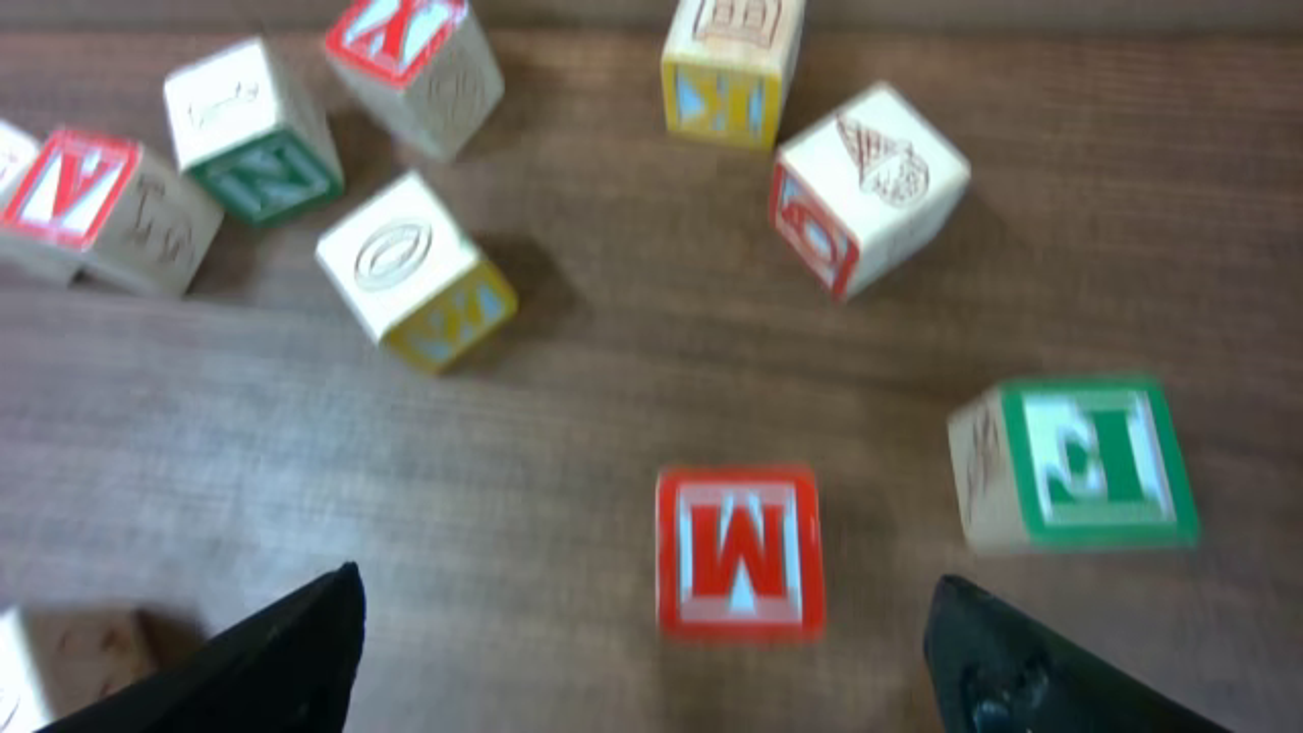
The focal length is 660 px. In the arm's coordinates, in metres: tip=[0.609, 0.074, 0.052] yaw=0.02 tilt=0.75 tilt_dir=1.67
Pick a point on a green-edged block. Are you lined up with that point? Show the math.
Green-edged block: at (1065, 450)
Where the gripper would land if lowered vertically: (655, 602)
Offset right in the image ~ 0.076 m
Offset up in the image ~ 0.026 m
Image right, in the arm's axes = (cos(yaw), sin(yaw)) = (cos(0.02), sin(0.02)) = (1.000, 0.020)
Image up, in the arm's axes = (-sin(yaw), cos(yaw)) = (-0.020, 1.000)
Move = offset right * image right + offset up * image up = 0.076 * (1.000, 0.020) + 0.026 * (-0.020, 1.000) = (0.075, 0.028) m
Target = tip + move = (0.609, 0.074) + (0.075, 0.028) = (0.684, 0.102) m
Distance to move = sqrt(0.075**2 + 0.028**2) = 0.080 m
Lined up (within 0.02 m)? 0.080 >= 0.02, so no
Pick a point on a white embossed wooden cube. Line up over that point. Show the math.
White embossed wooden cube: at (428, 294)
Where the gripper would land if lowered vertically: (655, 602)
Offset right in the image ~ -0.051 m
Offset up in the image ~ 0.063 m
Image right, in the arm's axes = (cos(yaw), sin(yaw)) = (cos(0.02), sin(0.02)) = (1.000, 0.020)
Image up, in the arm's axes = (-sin(yaw), cos(yaw)) = (-0.020, 1.000)
Move = offset right * image right + offset up * image up = -0.051 * (1.000, 0.020) + 0.063 * (-0.020, 1.000) = (-0.052, 0.062) m
Target = tip + move = (0.609, 0.074) + (-0.052, 0.062) = (0.557, 0.136) m
Distance to move = sqrt((-0.052)**2 + 0.062**2) = 0.081 m
Lined up before moving (within 0.02 m)? 0.081 >= 0.02, so no
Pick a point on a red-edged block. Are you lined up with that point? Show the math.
Red-edged block: at (740, 550)
Where the gripper would land if lowered vertically: (655, 602)
Offset right in the image ~ 0.015 m
Offset up in the image ~ 0.009 m
Image right, in the arm's axes = (cos(yaw), sin(yaw)) = (cos(0.02), sin(0.02)) = (1.000, 0.020)
Image up, in the arm's axes = (-sin(yaw), cos(yaw)) = (-0.020, 1.000)
Move = offset right * image right + offset up * image up = 0.015 * (1.000, 0.020) + 0.009 * (-0.020, 1.000) = (0.015, 0.009) m
Target = tip + move = (0.609, 0.074) + (0.015, 0.009) = (0.624, 0.083) m
Distance to move = sqrt(0.015**2 + 0.009**2) = 0.017 m
Lined up (within 0.02 m)? 0.017 < 0.02, so yes
